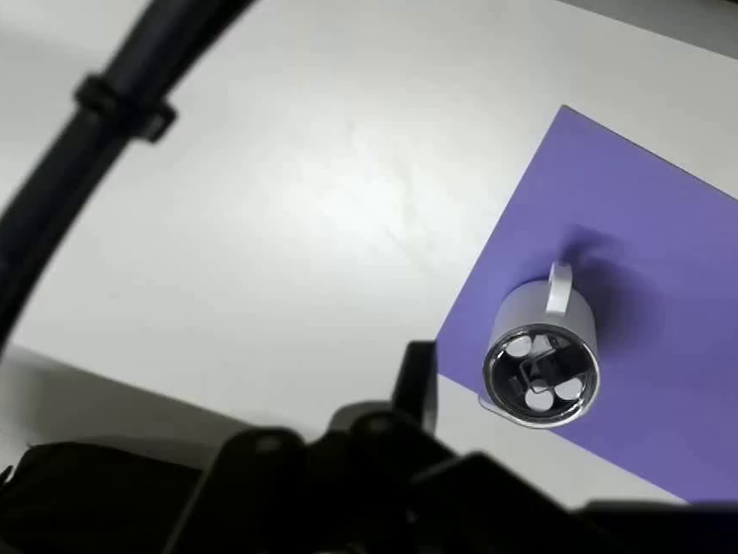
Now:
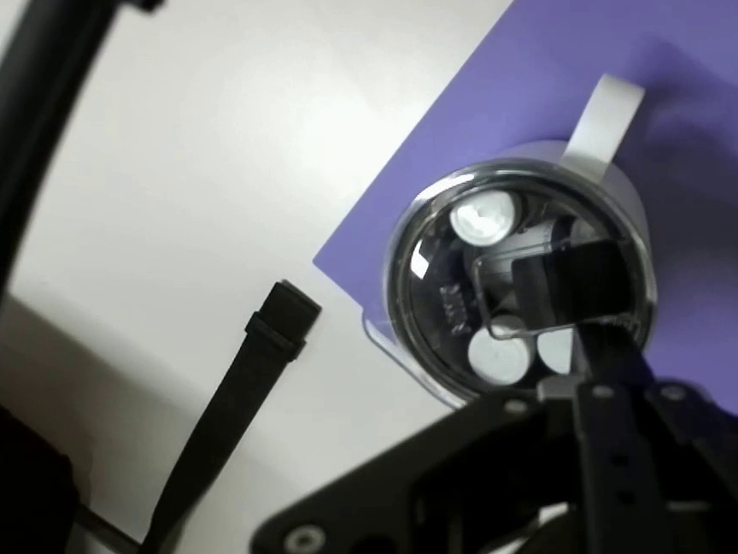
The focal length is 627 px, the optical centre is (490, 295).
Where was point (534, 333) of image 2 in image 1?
[552, 387]
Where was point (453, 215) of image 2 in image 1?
[506, 347]
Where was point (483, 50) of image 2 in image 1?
[491, 243]
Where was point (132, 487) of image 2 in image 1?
hidden
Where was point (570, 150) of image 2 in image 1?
[548, 310]
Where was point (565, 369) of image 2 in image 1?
[570, 398]
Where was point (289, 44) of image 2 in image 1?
[389, 258]
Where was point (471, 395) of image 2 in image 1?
[532, 418]
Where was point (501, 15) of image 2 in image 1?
[497, 226]
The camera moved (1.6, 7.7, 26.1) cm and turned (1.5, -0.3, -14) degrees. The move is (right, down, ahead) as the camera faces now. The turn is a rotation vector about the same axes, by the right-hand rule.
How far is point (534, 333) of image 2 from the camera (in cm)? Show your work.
Same point in image 1: (552, 387)
Lens distortion: small
With the camera's turn undone = (552, 387) rotated by (-1.5, 0.3, 14) degrees = (529, 416)
Shift in y = 416 − 333 = 83 px
Pixels from centre = 416 − 295 = 121 px
Depth = (focal length × move down − pixels from centre × move ahead) / shift = (627 × 7.7 − 121 × 26.1) / 83 = (4827.9 − 3158.1) / 83 = 1669.8 / 83 = 20.1 cm
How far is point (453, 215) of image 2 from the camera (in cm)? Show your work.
Same point in image 1: (506, 347)
Lens distortion: small
With the camera's turn undone = (506, 347) rotated by (-1.5, 0.3, 14) degrees = (494, 366)
Shift in y = 366 − 215 = 151 px
Pixels from centre = 366 − 295 = 71 px
Depth = (focal length × move down − pixels from centre × move ahead) / shift = (627 × 7.7 − 71 × 26.1) / 151 = (4827.9 − 1853.1) / 151 = 2974.8 / 151 = 19.7 cm
